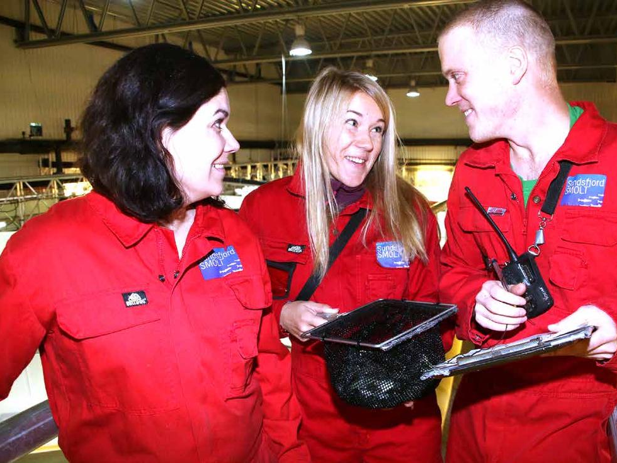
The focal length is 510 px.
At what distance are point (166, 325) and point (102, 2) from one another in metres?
12.2

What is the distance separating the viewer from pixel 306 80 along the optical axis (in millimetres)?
17688

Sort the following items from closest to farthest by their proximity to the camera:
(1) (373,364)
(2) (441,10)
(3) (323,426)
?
(1) (373,364) < (3) (323,426) < (2) (441,10)

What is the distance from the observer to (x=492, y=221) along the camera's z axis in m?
1.46

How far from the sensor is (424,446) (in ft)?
6.15

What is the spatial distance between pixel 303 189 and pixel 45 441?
1.21 meters

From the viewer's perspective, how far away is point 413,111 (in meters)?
20.0

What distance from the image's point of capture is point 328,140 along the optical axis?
2.02 metres

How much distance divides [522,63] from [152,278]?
1217mm

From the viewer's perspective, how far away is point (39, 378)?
3634 mm

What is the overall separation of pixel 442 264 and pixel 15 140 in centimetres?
1188

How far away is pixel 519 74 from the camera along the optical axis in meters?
1.52

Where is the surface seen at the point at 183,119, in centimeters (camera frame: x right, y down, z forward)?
(-31, -28, 128)

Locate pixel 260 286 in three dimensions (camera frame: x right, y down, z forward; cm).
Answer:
(-14, 16, 146)

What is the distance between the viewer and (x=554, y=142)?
1541 millimetres

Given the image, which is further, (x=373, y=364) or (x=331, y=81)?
(x=331, y=81)

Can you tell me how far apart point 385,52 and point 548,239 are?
38.2 ft

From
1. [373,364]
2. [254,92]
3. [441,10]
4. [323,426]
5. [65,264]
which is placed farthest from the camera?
[254,92]

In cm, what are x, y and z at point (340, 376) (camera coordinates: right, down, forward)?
(9, 41, 145)

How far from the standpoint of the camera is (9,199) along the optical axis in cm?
711

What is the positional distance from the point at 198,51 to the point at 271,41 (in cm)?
238

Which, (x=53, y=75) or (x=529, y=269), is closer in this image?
(x=529, y=269)

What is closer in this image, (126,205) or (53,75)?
(126,205)
